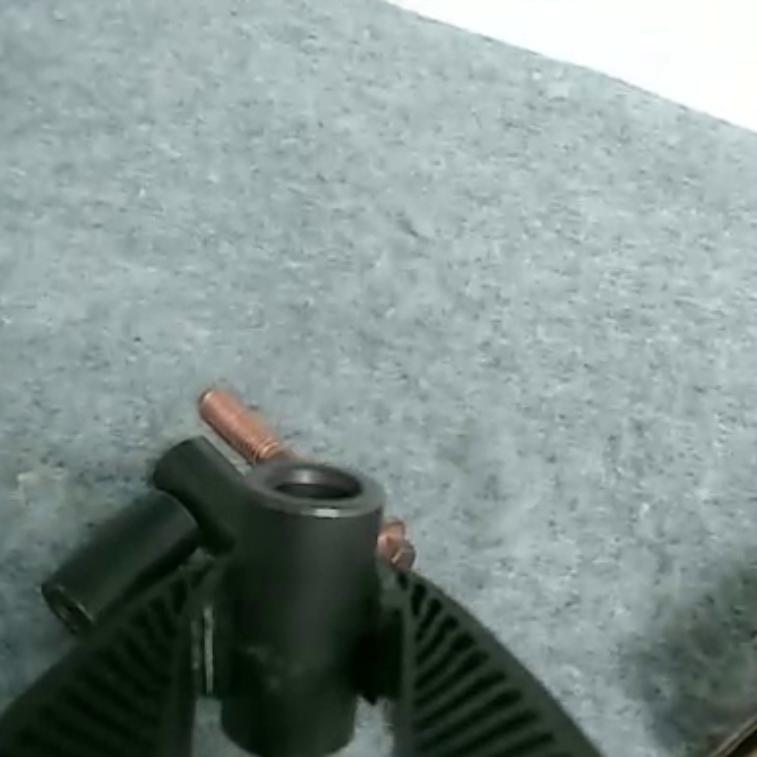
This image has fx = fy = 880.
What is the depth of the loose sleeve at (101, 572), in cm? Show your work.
True size ≈ 3.7 cm
Edge pixels: (51, 610), (187, 510)
Size in pixels = √((187 − 51)² + (610 − 510)²) = 169 px
Depth = focal length × true size ÷ size in pixels = 880 × 3.7 ÷ 169 = 19.3 cm
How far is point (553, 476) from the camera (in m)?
0.248
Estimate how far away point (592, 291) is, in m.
0.308
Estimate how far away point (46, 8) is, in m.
0.382
